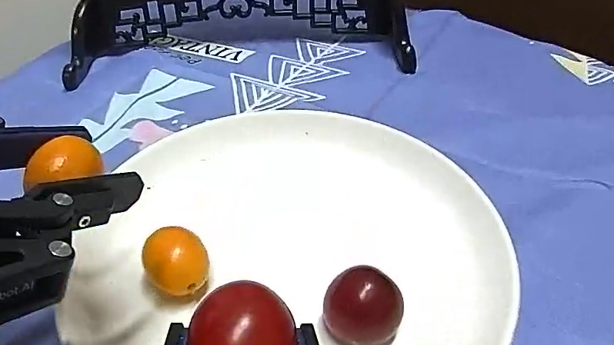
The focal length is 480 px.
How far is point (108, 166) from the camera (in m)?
0.372
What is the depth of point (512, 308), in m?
0.203
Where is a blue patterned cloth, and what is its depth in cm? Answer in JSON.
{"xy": [587, 249], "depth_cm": 25.7}
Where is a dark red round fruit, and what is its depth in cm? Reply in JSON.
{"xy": [362, 306], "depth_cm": 21.1}
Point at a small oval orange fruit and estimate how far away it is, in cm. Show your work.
Position in the image: (175, 260)
Endpoints: (175, 226), (175, 299)
Size in the image = 299 - 226 = 73 px
Physical size ≈ 3.9 cm
Depth = focal length × physical size / size in the image = 480 × 3.9 / 73 = 25.6 cm
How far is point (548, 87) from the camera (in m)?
0.418
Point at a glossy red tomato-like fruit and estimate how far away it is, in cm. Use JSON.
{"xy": [241, 339], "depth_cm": 10.5}
